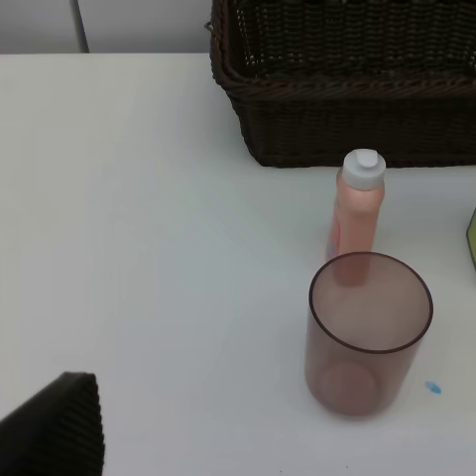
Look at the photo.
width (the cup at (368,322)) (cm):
6.5
